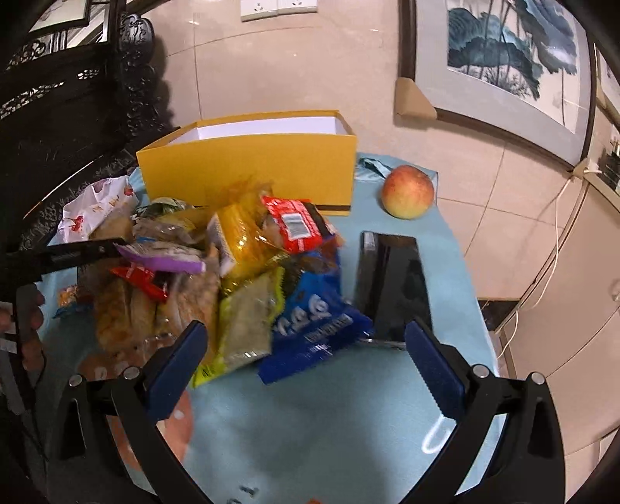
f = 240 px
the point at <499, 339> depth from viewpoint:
35 inches
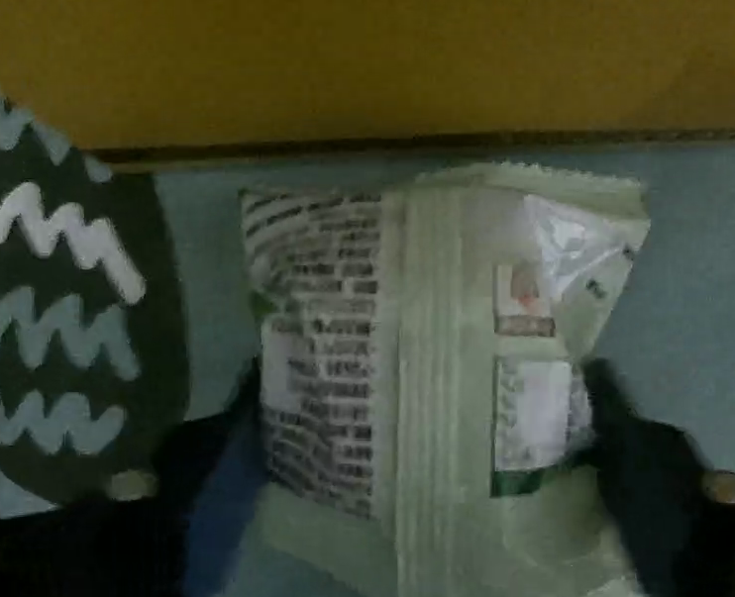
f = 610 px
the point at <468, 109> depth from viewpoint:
4 inches
